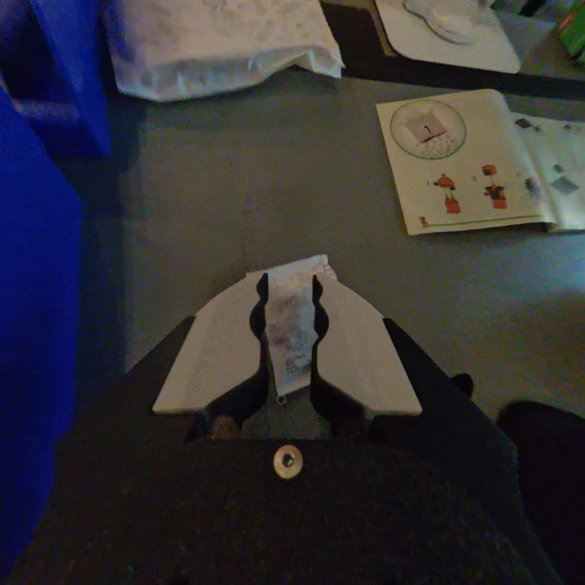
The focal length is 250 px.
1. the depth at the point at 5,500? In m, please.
0.101 metres.
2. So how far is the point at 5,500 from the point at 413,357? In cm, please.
17.1 centimetres.
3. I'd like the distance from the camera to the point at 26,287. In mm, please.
122 millimetres.
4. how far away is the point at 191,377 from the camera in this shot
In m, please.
0.070 metres.
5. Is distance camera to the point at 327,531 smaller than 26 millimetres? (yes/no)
No.
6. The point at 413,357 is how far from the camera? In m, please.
0.078 metres.
